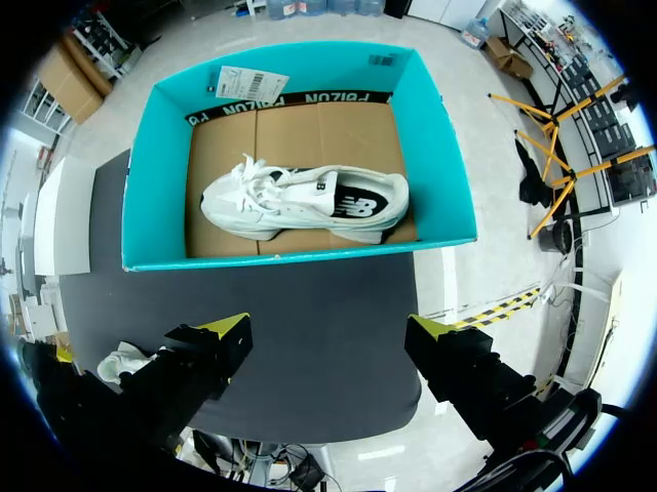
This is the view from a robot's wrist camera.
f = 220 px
Input: For my depth test, please say which of the spot at pixel 301,268 and the spot at pixel 271,185 is the farther object.
Options: the spot at pixel 271,185 | the spot at pixel 301,268
Output: the spot at pixel 301,268
Input: I need to know which is nearer the camera, the spot at pixel 249,208 or the spot at pixel 497,129.
Options: the spot at pixel 497,129 | the spot at pixel 249,208
Output: the spot at pixel 249,208
Input: Give me the range from the camera to the spot at pixel 211,209.
Options: 26.9 centimetres | 42.3 centimetres | 66.6 centimetres
Output: 26.9 centimetres
Input: Quick one: depth of the spot at pixel 327,211?
Options: 23.1 centimetres | 10.5 centimetres | 50.8 centimetres | 4.8 centimetres
Output: 23.1 centimetres
